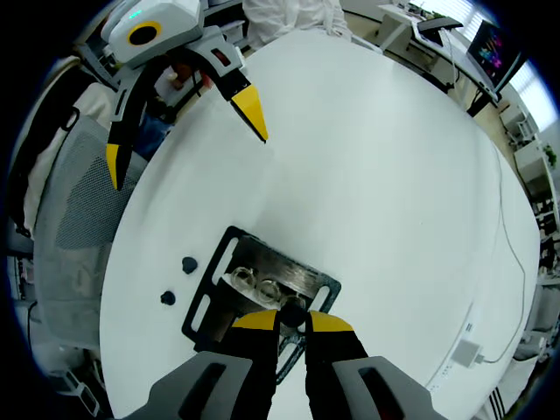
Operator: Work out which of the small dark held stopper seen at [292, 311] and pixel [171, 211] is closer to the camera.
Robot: the small dark held stopper seen at [292, 311]
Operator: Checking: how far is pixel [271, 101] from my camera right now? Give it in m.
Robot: about 0.227 metres
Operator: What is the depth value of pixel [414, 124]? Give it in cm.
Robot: about 22.2 centimetres
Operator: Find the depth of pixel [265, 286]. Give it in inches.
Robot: about 5.5 inches
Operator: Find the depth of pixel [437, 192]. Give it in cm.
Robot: about 20.3 centimetres
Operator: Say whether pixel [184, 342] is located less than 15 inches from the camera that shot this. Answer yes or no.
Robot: yes
